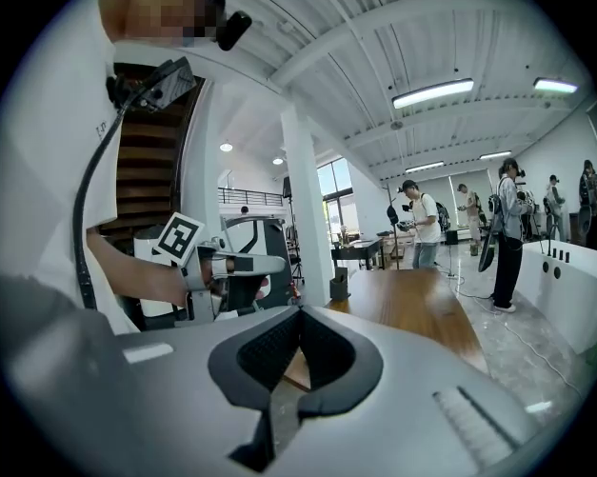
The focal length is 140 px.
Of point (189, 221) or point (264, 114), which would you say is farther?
point (264, 114)

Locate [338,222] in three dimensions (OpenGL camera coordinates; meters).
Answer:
(1.839, 0.743, -6.434)

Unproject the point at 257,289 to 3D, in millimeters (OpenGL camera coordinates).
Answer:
(-66, -83, -221)

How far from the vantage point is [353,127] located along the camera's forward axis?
2.080 metres

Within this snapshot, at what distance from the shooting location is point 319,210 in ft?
4.515

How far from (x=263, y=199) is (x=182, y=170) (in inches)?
214.77

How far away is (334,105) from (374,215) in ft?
14.933

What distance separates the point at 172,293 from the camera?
17.0cm

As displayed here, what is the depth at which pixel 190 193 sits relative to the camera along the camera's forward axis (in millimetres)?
1217

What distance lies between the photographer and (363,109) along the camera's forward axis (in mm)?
1624

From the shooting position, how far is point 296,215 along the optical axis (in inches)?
56.56

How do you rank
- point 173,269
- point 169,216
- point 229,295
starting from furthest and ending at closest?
point 169,216
point 229,295
point 173,269

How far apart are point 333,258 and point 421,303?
1.370 meters

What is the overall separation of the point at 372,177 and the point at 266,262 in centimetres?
489.9

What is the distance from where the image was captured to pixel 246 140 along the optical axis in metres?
4.465

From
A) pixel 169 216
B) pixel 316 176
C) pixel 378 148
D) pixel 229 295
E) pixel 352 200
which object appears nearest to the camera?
pixel 229 295

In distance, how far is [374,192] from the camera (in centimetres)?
511.2

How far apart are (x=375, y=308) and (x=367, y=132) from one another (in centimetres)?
288.2

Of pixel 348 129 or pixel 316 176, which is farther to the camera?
pixel 348 129

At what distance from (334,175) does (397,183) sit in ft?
9.256

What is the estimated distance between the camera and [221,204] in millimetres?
5929

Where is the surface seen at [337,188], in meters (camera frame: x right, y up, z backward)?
(1.793, 2.278, -6.268)

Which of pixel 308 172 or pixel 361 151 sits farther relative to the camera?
pixel 361 151
